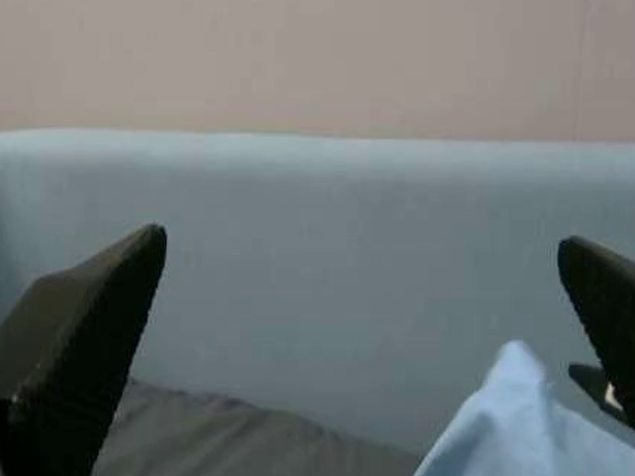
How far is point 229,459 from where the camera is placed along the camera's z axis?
721 mm

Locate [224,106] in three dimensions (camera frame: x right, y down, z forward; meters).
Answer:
(-0.180, -0.191, 0.932)

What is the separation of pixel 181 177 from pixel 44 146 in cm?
33.4

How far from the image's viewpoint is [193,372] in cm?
92.4

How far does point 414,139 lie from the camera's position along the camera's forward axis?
829mm

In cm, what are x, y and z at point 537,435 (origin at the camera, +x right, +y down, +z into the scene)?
(16.9, 11.4, 36.3)

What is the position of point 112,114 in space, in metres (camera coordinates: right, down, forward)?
(-0.438, -0.198, 1.022)

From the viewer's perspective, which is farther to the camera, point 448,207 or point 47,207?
point 47,207

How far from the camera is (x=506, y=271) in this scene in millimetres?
698

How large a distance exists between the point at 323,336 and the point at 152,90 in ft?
1.70

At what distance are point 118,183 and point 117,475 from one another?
414 millimetres

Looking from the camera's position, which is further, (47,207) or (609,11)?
(47,207)

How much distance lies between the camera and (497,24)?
29.64 inches

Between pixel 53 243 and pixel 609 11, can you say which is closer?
pixel 609 11

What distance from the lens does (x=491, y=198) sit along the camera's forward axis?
2.268 feet

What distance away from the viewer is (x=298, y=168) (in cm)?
78.8

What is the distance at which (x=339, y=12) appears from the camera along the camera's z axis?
0.82 metres

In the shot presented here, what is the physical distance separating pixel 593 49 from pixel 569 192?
0.632 feet

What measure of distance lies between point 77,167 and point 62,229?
112 millimetres

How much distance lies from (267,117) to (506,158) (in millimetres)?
434

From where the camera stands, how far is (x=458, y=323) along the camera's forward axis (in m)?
0.73
